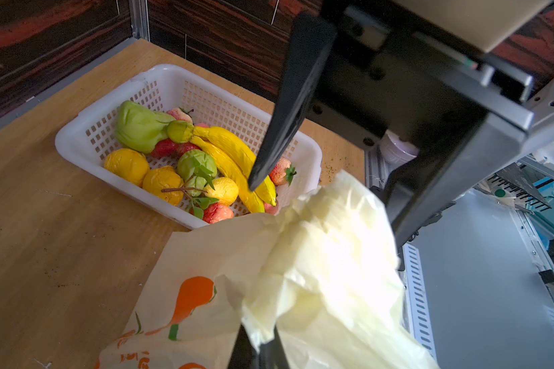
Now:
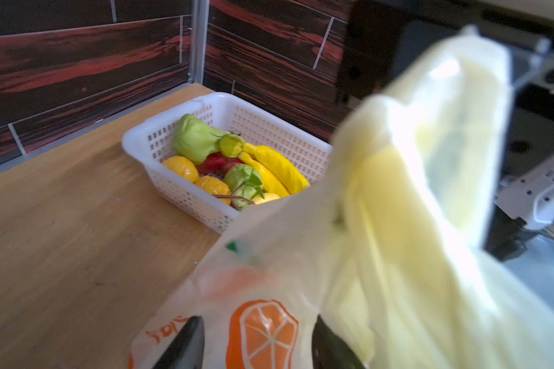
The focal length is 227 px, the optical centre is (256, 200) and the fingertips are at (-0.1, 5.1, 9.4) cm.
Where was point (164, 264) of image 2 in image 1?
[124, 258]
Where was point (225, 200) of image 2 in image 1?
[177, 193]
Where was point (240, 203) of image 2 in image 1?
[193, 193]
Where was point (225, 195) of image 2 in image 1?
[177, 188]
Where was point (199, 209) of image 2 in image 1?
[151, 205]
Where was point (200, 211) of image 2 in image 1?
[153, 206]
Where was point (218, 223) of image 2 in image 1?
[172, 216]
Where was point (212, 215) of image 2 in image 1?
[164, 211]
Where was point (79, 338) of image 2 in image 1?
[50, 336]
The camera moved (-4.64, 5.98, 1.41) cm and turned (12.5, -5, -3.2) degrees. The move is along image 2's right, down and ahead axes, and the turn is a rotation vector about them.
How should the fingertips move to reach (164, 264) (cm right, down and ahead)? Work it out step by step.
Match in image 1: (124, 258)
Lens distortion: small
With the camera's turn undone = (124, 258) rotated by (-12.5, 5, 3.2) degrees = (136, 303)
Disparity in y = 303 - 264 = 39 px
Pixels from centre = 303 - 200 = 103 px
Depth = (focal length * move down - pixels from centre * move ahead) / disparity = (227 * 5.98 - 103 * 1.41) / 39 = (1357.46 - 145.23) / 39 = 1212.23 / 39 = 31.1 cm
Right of the camera: about -12.8 cm
Down from the camera: about 8.1 cm
From the fingertips = (right, down, depth) - fingertips = (-12.8, 8.1, 31.1) - (-0.1, 5.1, 9.4) = (-12.7, 3.0, 21.7) cm
Between the fingers? no
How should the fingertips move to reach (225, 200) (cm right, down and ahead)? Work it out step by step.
Match in image 1: (177, 193)
Lens distortion: small
With the camera's turn undone = (177, 193) rotated by (-12.5, 5, 3.2) degrees = (197, 239)
Disparity in y = 239 - 200 = 39 px
Pixels from centre = 239 - 200 = 39 px
Depth = (focal length * move down - pixels from centre * move ahead) / disparity = (227 * 5.98 - 39 * 1.41) / 39 = (1357.46 - 54.99) / 39 = 1302.47 / 39 = 33.4 cm
Right of the camera = (x - centre x) * depth / focal length = (225 - 256) * 33.4 / 227 = -4.6 cm
Down from the camera = (y - centre y) * depth / focal length = (200 - 200) * 33.4 / 227 = 0.0 cm
From the fingertips = (right, down, depth) - fingertips = (-4.6, 0.0, 33.4) - (-0.1, 5.1, 9.4) = (-4.5, -5.1, 24.0) cm
Between the fingers? no
